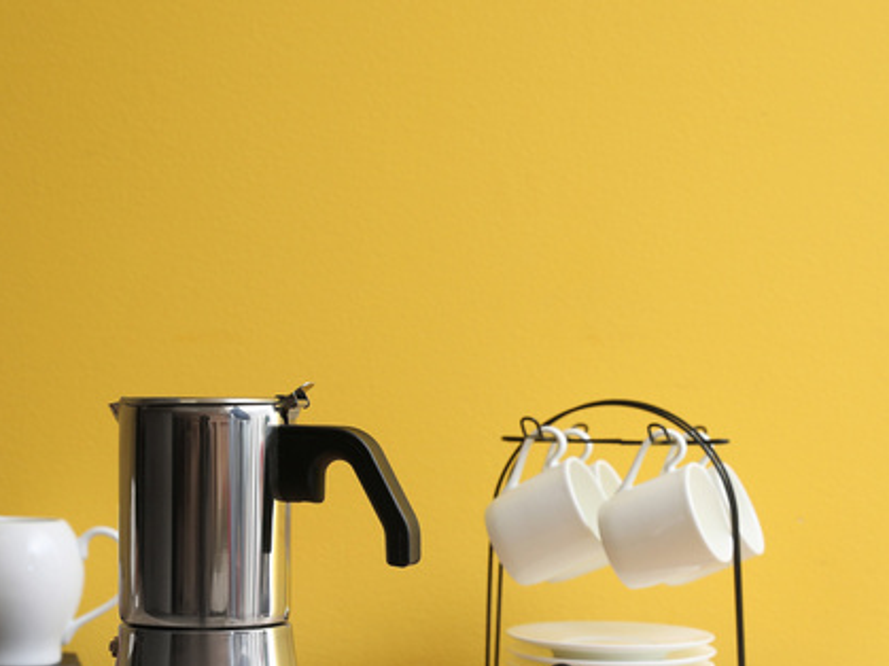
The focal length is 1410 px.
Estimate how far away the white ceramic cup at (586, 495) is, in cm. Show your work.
Edges: (579, 427), (582, 576)
True size ≈ 13.7 cm
Apparent size = sqrt((582 - 579)^2 + (576 - 427)^2) = 149 px
Depth = focal length * true size / apparent size = 1410 * 13.7 / 149 = 129.6 cm
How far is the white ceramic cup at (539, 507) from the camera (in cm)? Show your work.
Edges: (546, 426), (546, 583)
True size ≈ 13.6 cm
Apparent size = 583 - 426 = 157 px
Depth = focal length * true size / apparent size = 1410 * 13.6 / 157 = 122.1 cm
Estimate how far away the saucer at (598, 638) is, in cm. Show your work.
Edges: (510, 637), (714, 637)
True size ≈ 18.6 cm
Apparent size = 714 - 510 = 204 px
Depth = focal length * true size / apparent size = 1410 * 18.6 / 204 = 128.6 cm
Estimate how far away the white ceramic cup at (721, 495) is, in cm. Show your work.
Edges: (708, 457), (752, 558)
True size ≈ 9.8 cm
Apparent size = sqrt((752 - 708)^2 + (558 - 457)^2) = 110 px
Depth = focal length * true size / apparent size = 1410 * 9.8 / 110 = 125.6 cm
